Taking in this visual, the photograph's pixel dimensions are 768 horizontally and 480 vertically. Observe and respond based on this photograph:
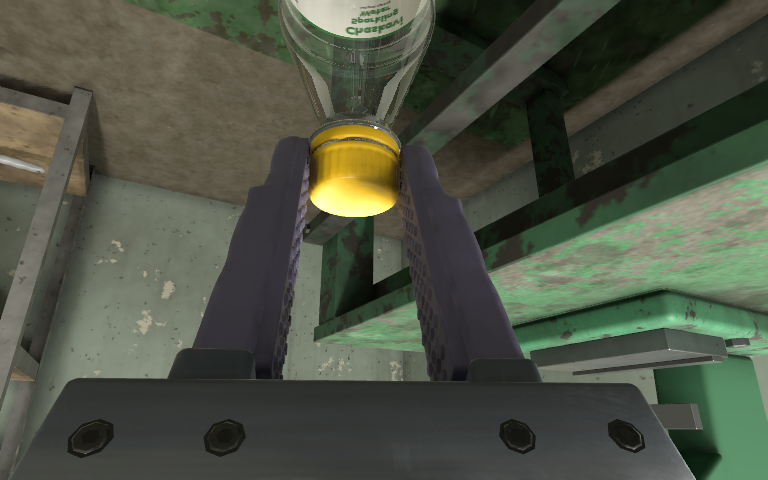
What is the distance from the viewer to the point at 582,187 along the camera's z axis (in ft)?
1.215

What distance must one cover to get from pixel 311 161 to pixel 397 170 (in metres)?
0.029

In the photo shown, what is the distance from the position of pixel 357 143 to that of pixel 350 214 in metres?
0.030

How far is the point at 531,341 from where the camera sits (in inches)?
20.01

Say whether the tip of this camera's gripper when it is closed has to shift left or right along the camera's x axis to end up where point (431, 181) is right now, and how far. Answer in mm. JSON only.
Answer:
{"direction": "right", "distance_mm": 26}

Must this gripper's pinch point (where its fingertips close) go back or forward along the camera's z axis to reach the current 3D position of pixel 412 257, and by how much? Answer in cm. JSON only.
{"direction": "back", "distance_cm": 4.2}

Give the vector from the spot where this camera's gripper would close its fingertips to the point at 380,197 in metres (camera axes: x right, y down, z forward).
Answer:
(0.010, 0.014, -0.013)

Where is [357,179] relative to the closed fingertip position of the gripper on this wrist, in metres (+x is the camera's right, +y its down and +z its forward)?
(0.003, 0.009, -0.024)

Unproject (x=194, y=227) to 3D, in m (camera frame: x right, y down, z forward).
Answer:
(-0.677, -0.045, 1.624)

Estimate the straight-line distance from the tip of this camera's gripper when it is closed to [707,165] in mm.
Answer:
186

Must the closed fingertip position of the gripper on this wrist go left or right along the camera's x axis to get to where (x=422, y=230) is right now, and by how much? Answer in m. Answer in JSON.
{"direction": "right", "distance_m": 0.021}

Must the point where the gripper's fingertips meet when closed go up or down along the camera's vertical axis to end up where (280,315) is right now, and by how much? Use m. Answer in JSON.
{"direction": "down", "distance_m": 0.043}

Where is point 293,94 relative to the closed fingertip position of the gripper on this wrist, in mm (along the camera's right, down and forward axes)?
(-219, -341, 990)

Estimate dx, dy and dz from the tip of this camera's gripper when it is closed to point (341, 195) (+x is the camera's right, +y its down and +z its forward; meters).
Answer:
(-0.003, 0.013, -0.014)

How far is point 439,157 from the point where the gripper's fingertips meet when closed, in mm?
1296

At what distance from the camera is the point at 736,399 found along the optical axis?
20.28 inches

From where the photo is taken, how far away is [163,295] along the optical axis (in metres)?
1.500

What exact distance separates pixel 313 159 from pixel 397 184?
0.095 feet

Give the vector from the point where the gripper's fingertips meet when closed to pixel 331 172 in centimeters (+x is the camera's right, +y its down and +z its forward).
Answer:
(-0.5, 0.7, -2.4)

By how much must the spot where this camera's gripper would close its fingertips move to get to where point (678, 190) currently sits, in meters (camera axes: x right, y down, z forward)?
(0.167, 0.002, 0.075)
